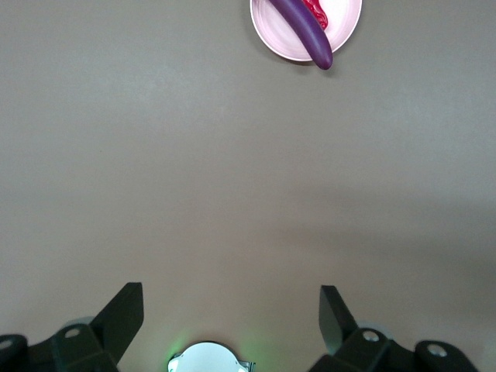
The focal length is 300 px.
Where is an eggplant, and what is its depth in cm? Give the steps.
Position in the image: (302, 26)
Edges: (297, 35), (316, 20)
Apparent span = √((316 − 297)² + (35 − 20)²) = 24 px
True span ≈ 4.0 cm
Distance from the camera = focal length × true span / apparent span = 300 × 4.0 / 24 = 50.0 cm
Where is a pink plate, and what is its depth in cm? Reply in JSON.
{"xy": [345, 23], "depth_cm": 54.1}
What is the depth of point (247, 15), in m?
0.564
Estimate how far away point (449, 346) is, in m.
0.096
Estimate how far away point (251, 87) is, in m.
0.588
